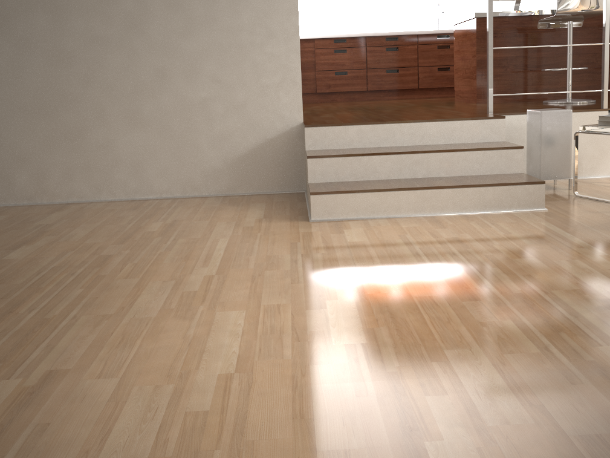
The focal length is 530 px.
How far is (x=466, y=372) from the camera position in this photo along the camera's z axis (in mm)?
1330

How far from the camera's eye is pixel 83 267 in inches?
86.1

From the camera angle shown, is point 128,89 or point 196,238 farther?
point 128,89

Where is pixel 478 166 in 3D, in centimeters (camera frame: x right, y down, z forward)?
(96, -35, 292)

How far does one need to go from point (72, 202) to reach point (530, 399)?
2.99 metres

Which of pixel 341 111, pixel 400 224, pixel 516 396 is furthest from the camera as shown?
pixel 341 111

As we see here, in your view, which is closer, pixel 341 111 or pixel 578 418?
pixel 578 418

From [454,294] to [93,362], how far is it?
1.09m

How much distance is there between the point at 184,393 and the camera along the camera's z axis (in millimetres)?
1300

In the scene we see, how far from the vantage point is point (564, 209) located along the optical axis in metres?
2.74

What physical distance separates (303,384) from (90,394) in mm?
496

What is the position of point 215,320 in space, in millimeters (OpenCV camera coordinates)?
(-270, 271, 1659)

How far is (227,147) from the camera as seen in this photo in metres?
3.34

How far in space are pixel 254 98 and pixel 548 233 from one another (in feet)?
6.09

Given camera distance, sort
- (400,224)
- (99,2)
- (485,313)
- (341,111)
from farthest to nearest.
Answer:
(341,111) > (99,2) > (400,224) > (485,313)

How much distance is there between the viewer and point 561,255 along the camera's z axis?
2.08 meters

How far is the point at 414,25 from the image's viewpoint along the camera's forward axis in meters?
6.56

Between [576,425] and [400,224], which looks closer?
[576,425]

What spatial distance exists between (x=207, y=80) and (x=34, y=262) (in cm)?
152

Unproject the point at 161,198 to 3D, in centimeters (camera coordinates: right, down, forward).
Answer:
(-92, -20, 341)

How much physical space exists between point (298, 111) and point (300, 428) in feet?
7.95

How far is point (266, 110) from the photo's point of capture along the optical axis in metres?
3.29

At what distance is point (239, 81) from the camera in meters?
3.23
